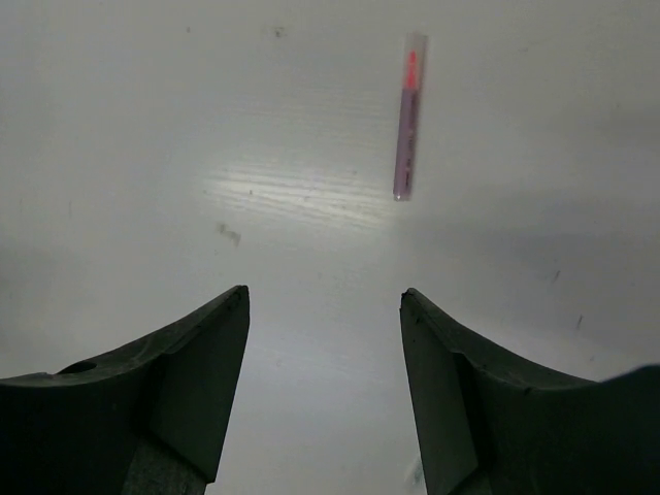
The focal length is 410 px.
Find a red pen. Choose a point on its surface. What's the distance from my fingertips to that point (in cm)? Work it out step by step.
Where the fingertips would meet: pixel (323, 296), depth ~ 14.9 cm
Red pen: pixel (416, 41), depth ~ 29.0 cm
Ahead = object depth - fingertip depth = 29.0 - 14.9 = 14.1 cm
Right of the fingertips ~ 6.1 cm
Down from the fingertips ~ -16.5 cm
Distance = sqrt(ahead**2 + right**2 + down**2) = sqrt(14.1**2 + 6.1**2 + (-16.5)**2) = 22.5 cm
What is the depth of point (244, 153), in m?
0.337
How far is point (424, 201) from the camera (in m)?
0.304
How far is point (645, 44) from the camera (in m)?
0.255
